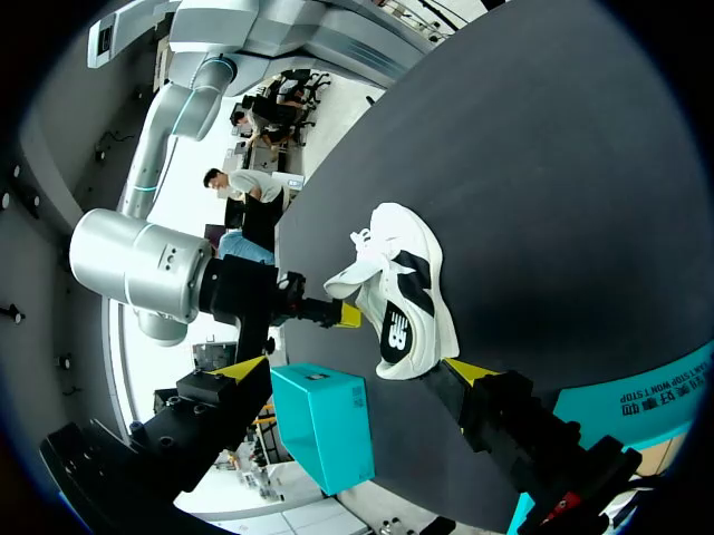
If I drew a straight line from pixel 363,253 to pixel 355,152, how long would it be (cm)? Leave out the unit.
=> 36
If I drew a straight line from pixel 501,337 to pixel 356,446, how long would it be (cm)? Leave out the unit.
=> 41
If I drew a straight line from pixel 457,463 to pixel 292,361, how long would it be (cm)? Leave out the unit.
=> 77
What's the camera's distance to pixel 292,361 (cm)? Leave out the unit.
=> 91
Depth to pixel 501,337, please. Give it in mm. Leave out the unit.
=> 262
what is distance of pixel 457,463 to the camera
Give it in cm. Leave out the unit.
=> 28
